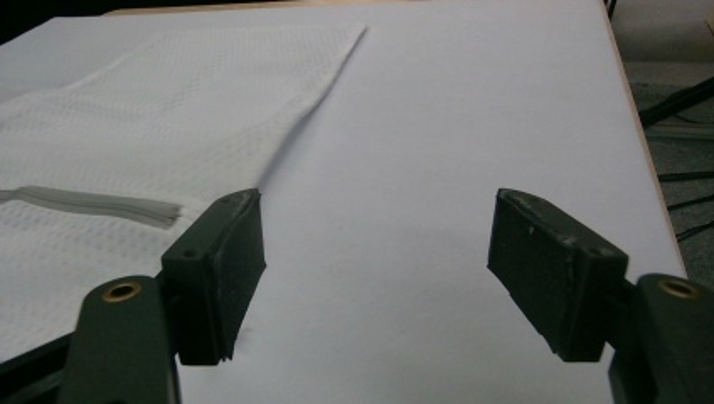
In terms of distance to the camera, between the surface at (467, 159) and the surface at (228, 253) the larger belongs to the surface at (467, 159).
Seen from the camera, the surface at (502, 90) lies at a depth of twenty-seven centimetres.
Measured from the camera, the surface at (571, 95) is twenty-five centimetres away.
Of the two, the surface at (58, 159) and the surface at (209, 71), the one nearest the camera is the surface at (58, 159).
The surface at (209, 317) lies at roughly seven centimetres from the camera.
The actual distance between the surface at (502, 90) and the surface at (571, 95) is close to five centimetres.
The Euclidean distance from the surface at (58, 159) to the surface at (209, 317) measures thirty-two centimetres.
